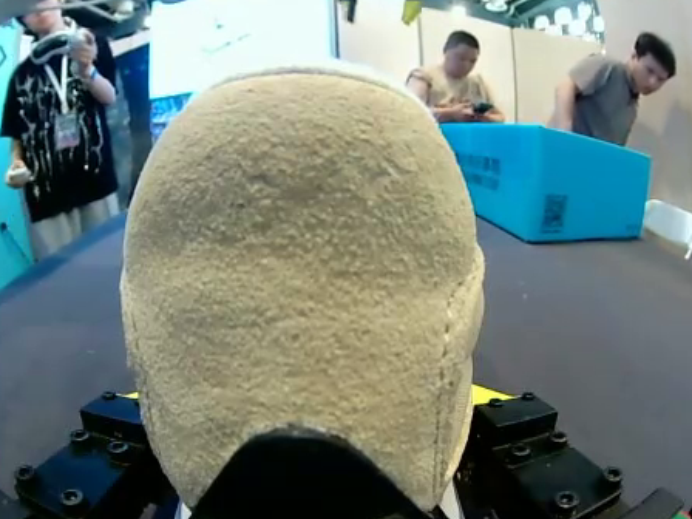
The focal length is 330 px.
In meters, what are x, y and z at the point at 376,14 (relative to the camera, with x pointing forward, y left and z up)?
(1.637, -0.226, 1.554)

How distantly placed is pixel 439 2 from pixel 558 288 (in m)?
3.568

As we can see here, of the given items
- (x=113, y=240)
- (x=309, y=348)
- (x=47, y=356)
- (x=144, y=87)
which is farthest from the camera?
(x=144, y=87)

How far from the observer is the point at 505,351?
17.2 centimetres

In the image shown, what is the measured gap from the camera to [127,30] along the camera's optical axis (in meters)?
1.732

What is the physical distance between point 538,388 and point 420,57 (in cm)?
232.9

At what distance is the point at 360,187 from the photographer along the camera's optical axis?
0.052 metres

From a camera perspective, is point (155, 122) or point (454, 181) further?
point (155, 122)

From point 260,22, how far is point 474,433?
1.993 meters

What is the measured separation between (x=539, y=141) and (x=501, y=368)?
28.1cm

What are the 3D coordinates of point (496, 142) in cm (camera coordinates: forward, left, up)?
(38.9, -20.7, 15.7)

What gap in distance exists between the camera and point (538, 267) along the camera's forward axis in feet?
0.930

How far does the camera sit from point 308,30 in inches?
59.46

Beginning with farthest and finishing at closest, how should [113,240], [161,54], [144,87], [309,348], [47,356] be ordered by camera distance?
[144,87] → [161,54] → [113,240] → [47,356] → [309,348]

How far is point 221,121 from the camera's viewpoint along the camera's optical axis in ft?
0.163

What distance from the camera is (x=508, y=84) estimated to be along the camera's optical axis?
2041 millimetres

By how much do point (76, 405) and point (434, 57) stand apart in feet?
8.053

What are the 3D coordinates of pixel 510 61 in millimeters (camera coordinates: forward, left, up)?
(1972, -1328, 1546)

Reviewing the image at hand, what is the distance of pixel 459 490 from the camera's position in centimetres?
7.1

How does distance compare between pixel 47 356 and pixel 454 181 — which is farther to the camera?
pixel 47 356

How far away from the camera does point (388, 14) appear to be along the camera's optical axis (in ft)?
5.522

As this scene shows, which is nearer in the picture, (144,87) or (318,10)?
(318,10)

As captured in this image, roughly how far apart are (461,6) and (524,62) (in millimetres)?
1272
